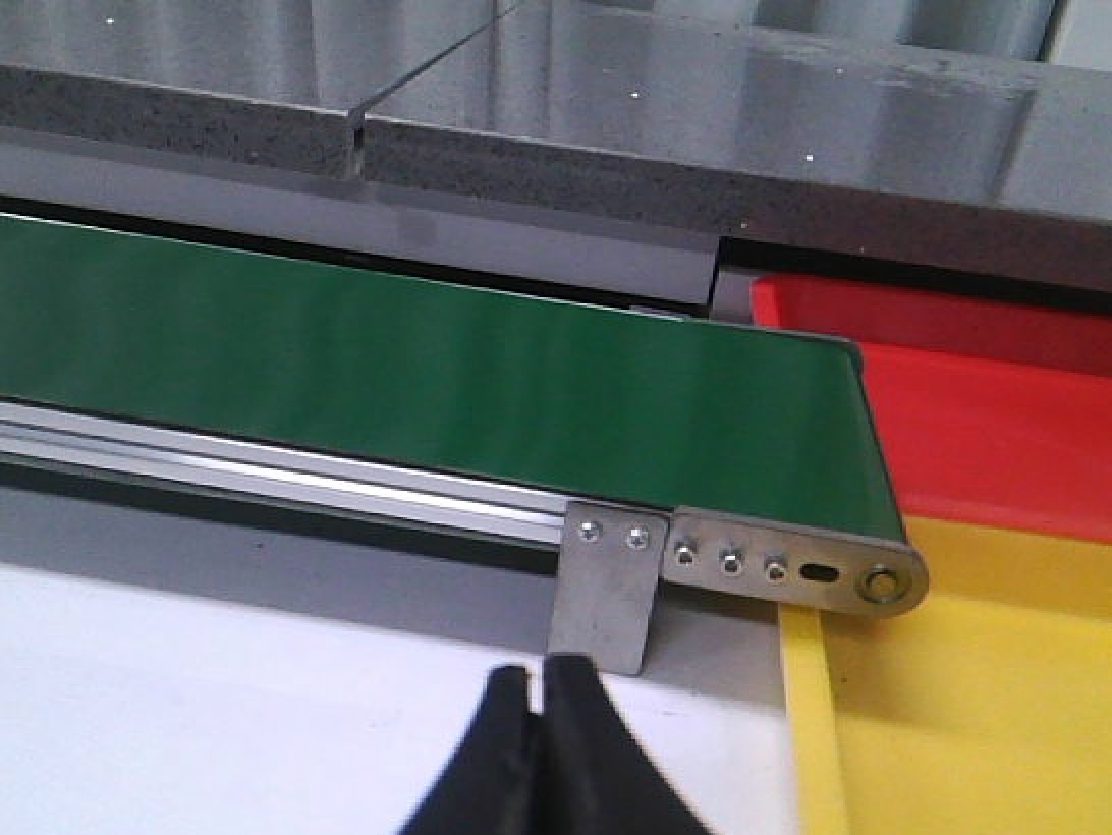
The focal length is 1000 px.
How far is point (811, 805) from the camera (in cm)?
27.6
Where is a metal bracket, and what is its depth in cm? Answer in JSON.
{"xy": [607, 579], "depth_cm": 33.1}
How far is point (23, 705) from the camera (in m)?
0.317
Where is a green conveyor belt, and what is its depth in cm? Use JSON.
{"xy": [571, 398], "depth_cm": 37.4}
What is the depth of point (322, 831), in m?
0.288
